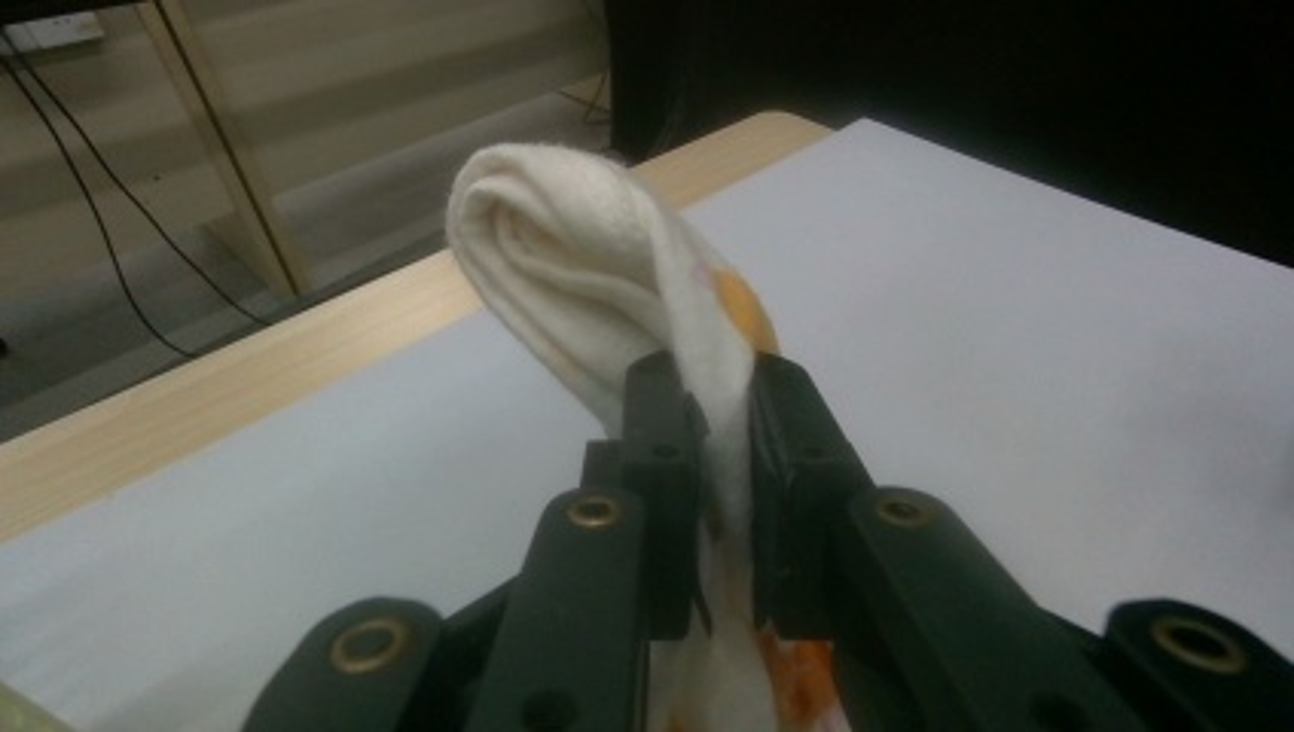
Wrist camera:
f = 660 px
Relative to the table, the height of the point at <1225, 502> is 0.0 cm.
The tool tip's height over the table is 17.2 cm.
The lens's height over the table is 25.7 cm.
